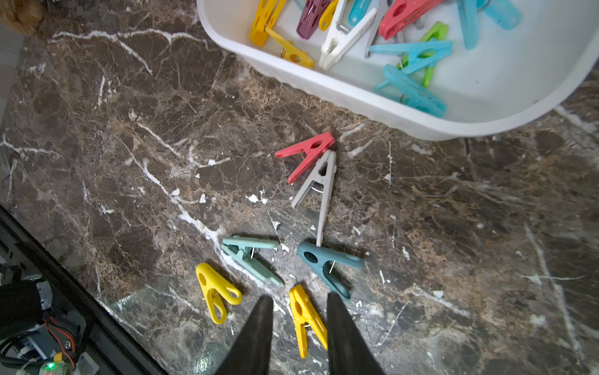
Relative to the jaws, the side-to-side position of the storage box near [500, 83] is 5.7 inches to the right.
The gap between the jaw tips and the marble near [146, 127] is about 11.0 inches.
For alignment with the grey clothespin near [325, 178], the direction of travel is right.
The grey clothespin near [325, 178] lies ahead of the gripper tips, along the gripper axis, by 4.0 inches.
